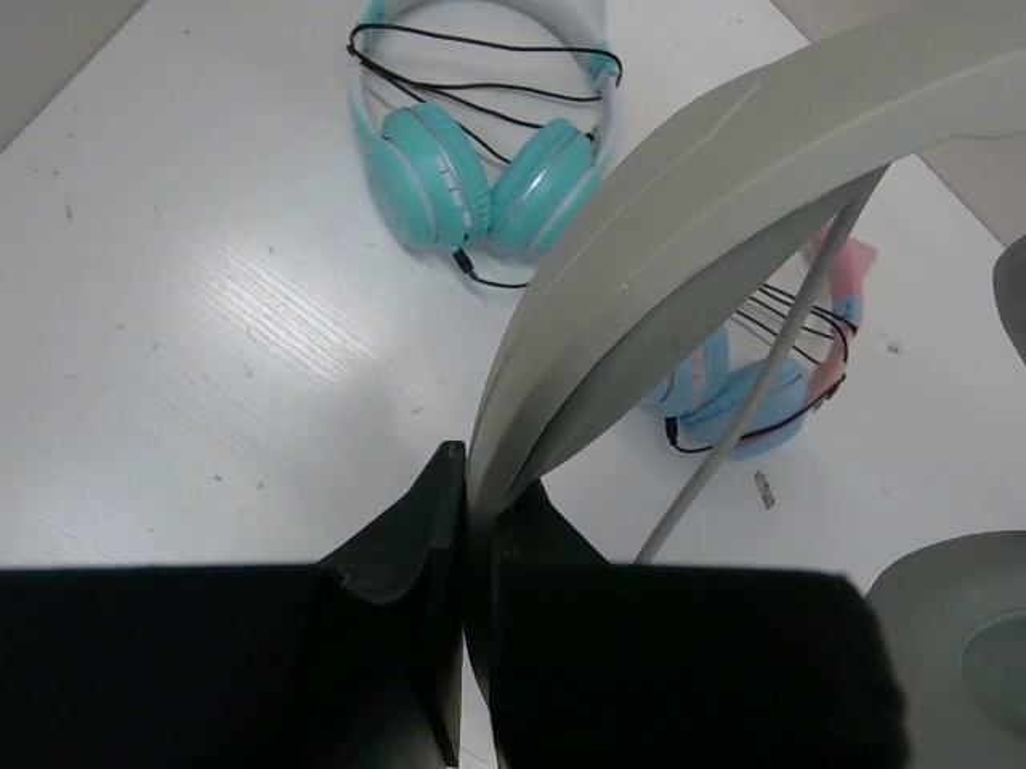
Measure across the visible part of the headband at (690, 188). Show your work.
True size ≈ 2.8 cm
Endpoints: (651, 135), (761, 283)
Size in the image = √((761 − 651)² + (283 − 135)²) = 184 px
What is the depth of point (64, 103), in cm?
37.6
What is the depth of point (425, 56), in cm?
42.4
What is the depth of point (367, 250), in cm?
41.9
